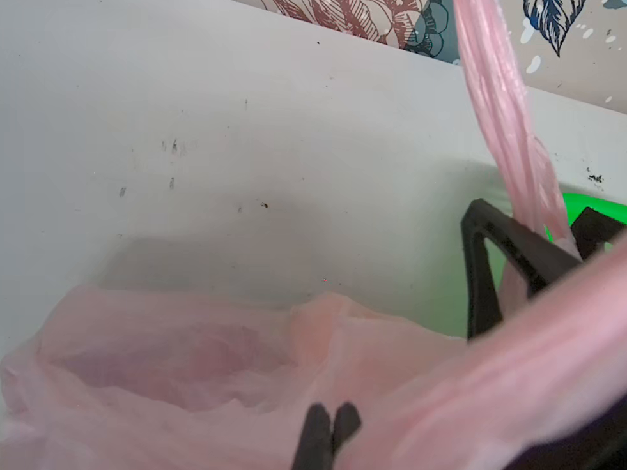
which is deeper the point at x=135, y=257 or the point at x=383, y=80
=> I'd go with the point at x=383, y=80.
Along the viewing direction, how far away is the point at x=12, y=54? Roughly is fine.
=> 39 cm, roughly.
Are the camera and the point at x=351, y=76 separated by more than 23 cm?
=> yes
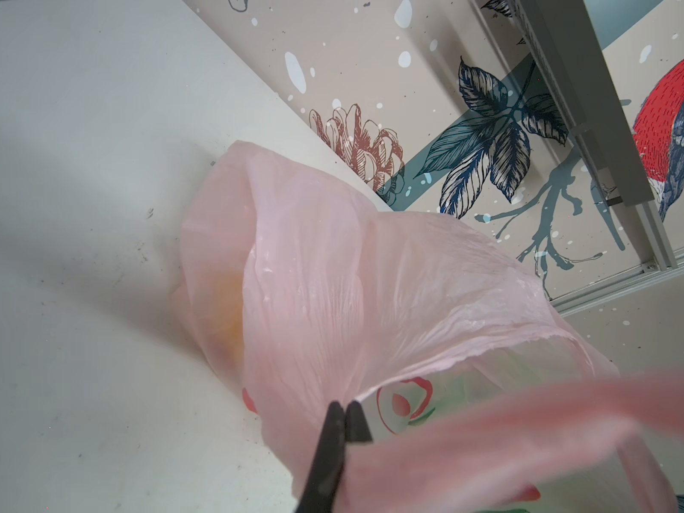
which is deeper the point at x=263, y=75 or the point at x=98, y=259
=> I'd go with the point at x=263, y=75.
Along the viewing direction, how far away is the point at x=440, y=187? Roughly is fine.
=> 67 cm, roughly.
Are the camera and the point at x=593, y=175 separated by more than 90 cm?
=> no
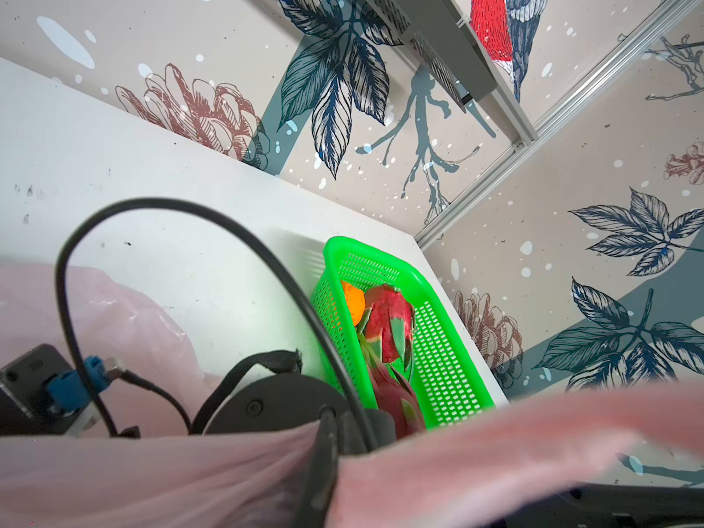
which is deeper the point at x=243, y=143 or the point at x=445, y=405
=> I'd go with the point at x=243, y=143.
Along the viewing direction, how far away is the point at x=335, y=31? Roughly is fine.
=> 50 cm, roughly.
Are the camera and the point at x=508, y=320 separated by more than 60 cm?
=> yes
